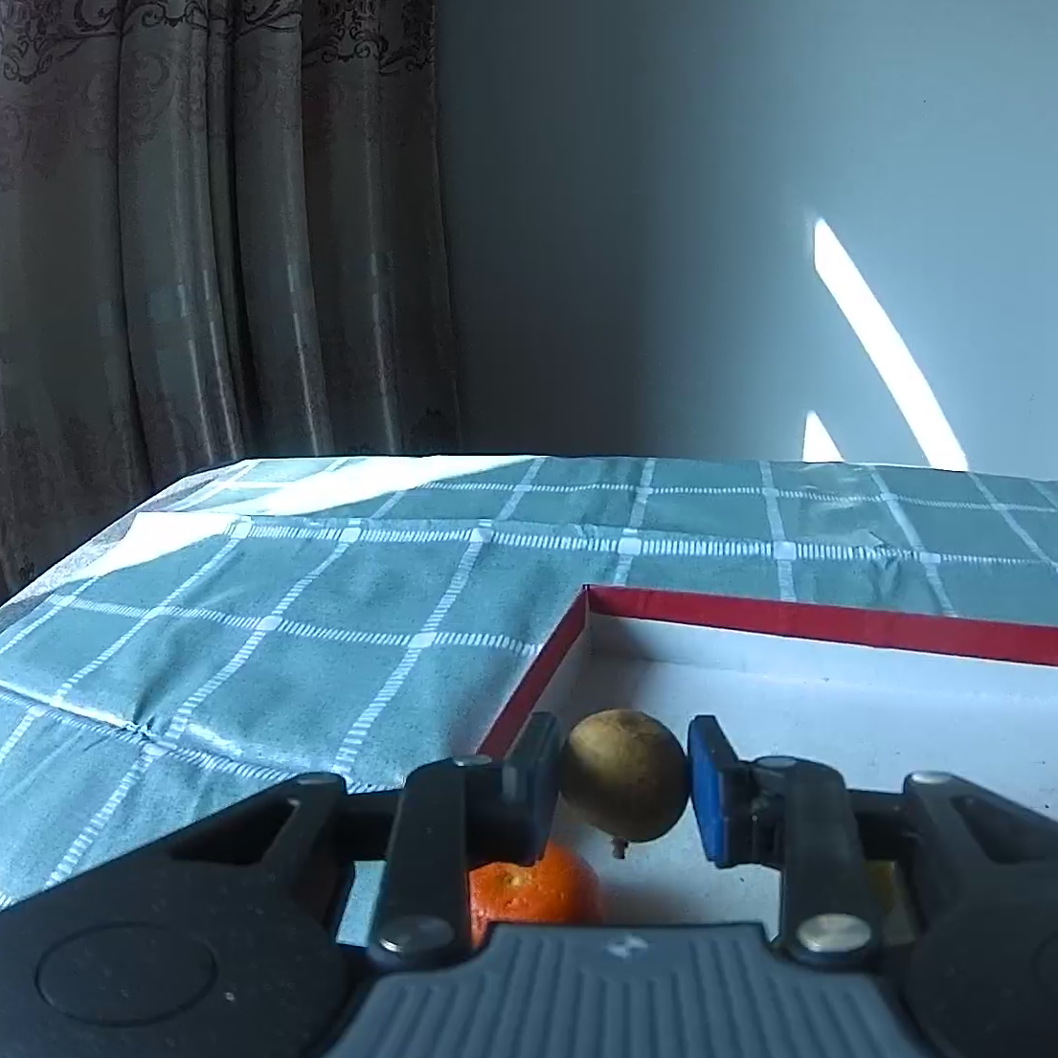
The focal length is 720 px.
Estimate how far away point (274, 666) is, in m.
0.31
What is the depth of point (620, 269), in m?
1.06
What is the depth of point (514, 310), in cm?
115.0
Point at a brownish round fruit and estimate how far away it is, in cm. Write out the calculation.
Position in the image: (623, 773)
Edge pixels: (579, 723), (672, 825)
Apparent span = sqrt((672 - 579)^2 + (825 - 723)^2) = 138 px
Physical span ≈ 2.7 cm
Depth = focal length * physical span / apparent span = 720 * 2.7 / 138 = 14.1 cm
